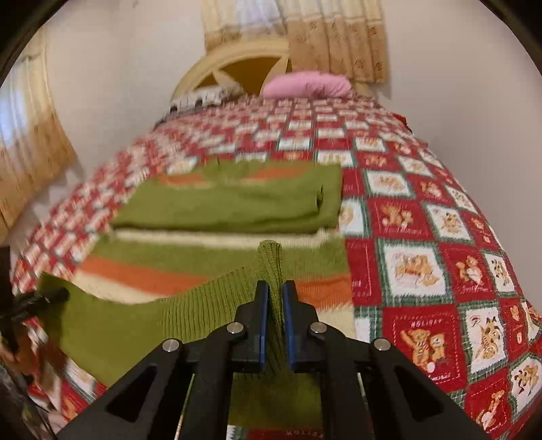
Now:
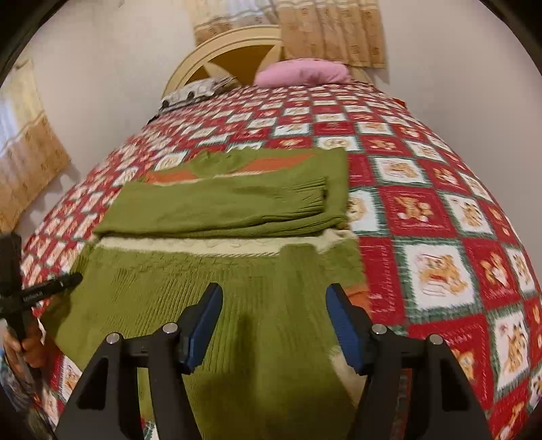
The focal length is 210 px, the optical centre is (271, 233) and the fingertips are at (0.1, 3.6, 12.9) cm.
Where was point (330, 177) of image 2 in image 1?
[325, 187]
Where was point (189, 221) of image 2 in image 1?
[202, 219]
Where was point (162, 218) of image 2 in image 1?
[177, 215]
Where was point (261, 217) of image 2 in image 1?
[265, 218]
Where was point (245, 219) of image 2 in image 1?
[252, 219]
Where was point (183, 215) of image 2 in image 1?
[196, 214]
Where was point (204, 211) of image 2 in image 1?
[215, 211]
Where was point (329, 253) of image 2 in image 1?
[320, 248]
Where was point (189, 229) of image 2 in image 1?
[202, 226]
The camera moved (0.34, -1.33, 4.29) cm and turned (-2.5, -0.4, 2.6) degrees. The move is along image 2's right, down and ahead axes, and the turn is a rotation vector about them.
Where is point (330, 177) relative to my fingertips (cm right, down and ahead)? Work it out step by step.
Same point in image 1: (325, 187)
Lens distortion: small
Corrected for the turn = (325, 187) rotated by (2.5, 0.4, -2.6) degrees = (325, 175)
Parallax in x = 325 - 330 = -5 px, too small to triangulate
Estimated depth ≈ 24.1 cm
Right of the camera ≈ 7.2 cm
Down from the camera ≈ -6.8 cm
Offset = (right, down, depth) - fingertips = (7.2, -6.8, 24.1) - (0.1, 3.6, 12.9) = (7.1, -10.4, 11.2) cm
Between the fingers? no
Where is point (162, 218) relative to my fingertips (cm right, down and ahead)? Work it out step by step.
Same point in image 1: (177, 215)
Lens distortion: too large to triangulate
Estimated depth ≈ 24.1 cm
Right of the camera ≈ -13.9 cm
Down from the camera ≈ -2.0 cm
Offset = (right, down, depth) - fingertips = (-13.9, -2.0, 24.1) - (0.1, 3.6, 12.9) = (-14.0, -5.6, 11.2) cm
Between the fingers? no
